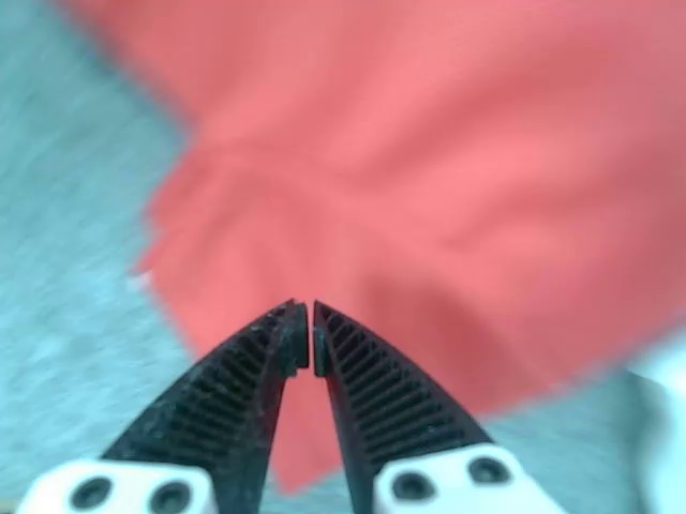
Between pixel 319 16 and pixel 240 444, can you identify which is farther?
pixel 319 16

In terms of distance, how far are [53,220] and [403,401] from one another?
0.396 feet

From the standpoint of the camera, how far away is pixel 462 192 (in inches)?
6.06

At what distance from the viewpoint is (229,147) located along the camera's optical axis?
0.478 ft

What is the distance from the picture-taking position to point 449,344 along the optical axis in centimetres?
17.2

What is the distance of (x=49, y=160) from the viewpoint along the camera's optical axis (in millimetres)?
145

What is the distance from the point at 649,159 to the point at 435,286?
3.09 inches

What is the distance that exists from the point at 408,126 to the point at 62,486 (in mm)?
121

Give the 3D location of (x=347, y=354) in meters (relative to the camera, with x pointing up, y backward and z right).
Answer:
(-0.025, -0.115, 0.002)

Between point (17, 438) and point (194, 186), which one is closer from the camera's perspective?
point (194, 186)

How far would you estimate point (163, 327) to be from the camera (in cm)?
16.4

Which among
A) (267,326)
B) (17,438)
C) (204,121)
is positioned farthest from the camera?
(17,438)

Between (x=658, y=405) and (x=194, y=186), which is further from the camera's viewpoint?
(x=658, y=405)

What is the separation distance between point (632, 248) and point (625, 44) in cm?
6.6

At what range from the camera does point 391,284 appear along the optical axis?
0.163 meters

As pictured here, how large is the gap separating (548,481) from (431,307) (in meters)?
0.093

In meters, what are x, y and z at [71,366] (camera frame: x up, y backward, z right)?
(-0.039, -0.166, -0.090)

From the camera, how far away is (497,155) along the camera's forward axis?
0.495 ft

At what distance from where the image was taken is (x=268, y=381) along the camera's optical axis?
10.4 cm

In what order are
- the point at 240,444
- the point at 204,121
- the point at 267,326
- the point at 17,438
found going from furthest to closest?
the point at 17,438 → the point at 204,121 → the point at 267,326 → the point at 240,444

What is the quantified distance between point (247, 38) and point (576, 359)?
0.155 m

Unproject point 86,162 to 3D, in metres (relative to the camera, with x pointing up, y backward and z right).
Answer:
(0.026, -0.145, -0.075)

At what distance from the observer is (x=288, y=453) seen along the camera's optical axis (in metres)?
0.182
